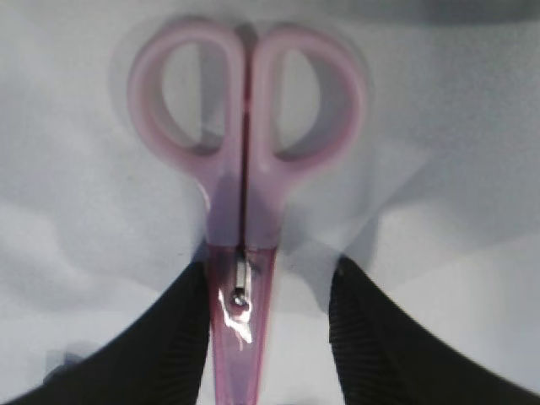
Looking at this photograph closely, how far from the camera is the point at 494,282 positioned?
117mm

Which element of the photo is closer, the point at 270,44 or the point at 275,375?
the point at 270,44

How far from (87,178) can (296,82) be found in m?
0.058

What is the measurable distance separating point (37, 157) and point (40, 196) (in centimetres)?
1.1

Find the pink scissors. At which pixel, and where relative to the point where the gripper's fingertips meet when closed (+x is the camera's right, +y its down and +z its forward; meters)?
(243,180), offset (-0.006, -0.027, -0.020)

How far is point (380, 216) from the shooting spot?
4.27 inches

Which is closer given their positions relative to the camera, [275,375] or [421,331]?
[421,331]

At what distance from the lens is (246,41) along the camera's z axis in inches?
3.48

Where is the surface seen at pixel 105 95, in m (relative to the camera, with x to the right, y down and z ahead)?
(-0.038, -0.021, 0.096)

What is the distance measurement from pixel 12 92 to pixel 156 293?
64 millimetres

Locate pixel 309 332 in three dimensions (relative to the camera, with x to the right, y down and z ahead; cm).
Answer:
(1.2, 4.5, 12.7)

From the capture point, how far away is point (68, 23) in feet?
0.293

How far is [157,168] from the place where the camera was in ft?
0.341

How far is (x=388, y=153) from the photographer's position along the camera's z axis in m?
0.100

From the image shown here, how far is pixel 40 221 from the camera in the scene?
11.2cm

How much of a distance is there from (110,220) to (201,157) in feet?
0.109

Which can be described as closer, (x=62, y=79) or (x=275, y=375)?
(x=62, y=79)

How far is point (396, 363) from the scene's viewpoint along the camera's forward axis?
0.070 metres
